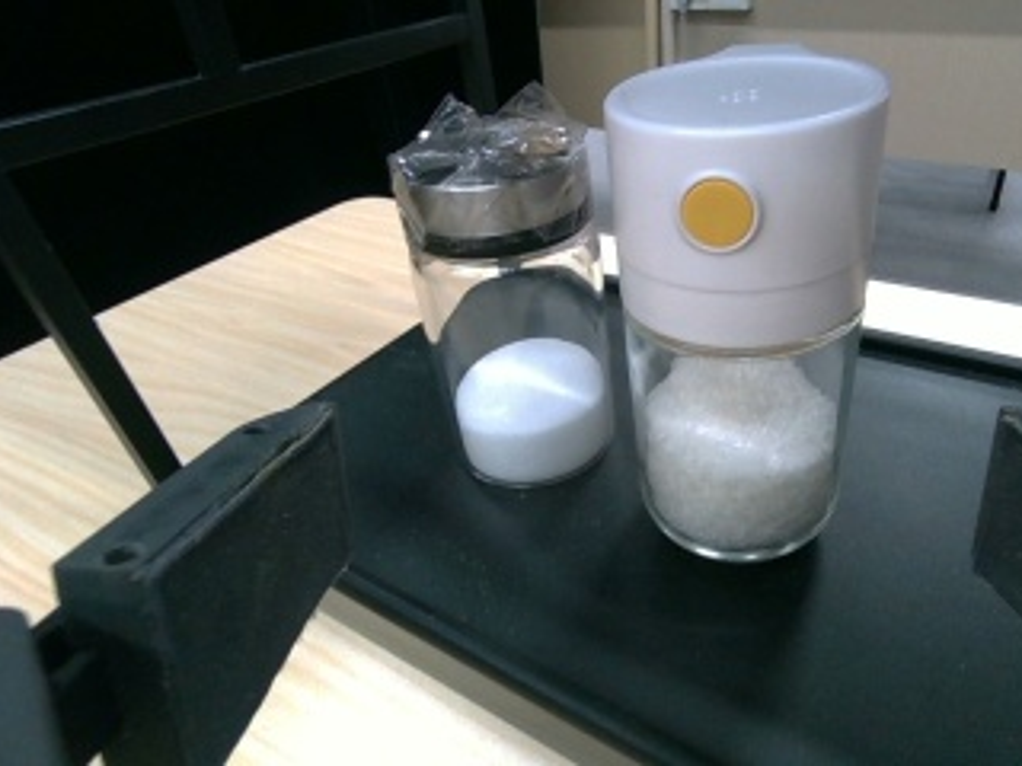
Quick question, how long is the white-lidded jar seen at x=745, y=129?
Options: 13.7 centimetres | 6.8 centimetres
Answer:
13.7 centimetres
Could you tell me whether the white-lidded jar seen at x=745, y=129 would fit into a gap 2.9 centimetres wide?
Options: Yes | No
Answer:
No
